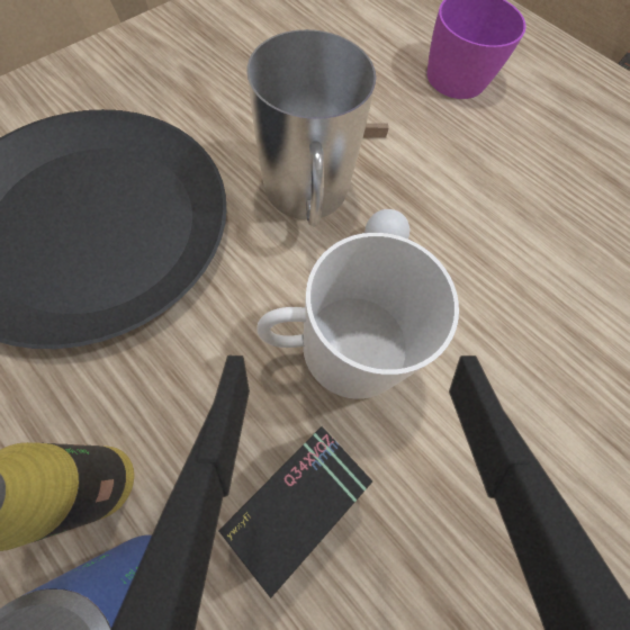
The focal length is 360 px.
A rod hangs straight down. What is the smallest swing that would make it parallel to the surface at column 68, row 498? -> around 0 degrees
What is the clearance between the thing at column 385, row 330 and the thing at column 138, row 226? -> around 8.5 centimeters
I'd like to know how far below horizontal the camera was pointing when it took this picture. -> around 68 degrees
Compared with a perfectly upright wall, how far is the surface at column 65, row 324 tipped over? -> around 65 degrees
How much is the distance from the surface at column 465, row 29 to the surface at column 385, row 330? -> around 41.2 centimeters
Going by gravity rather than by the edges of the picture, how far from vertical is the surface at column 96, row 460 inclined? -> around 0 degrees
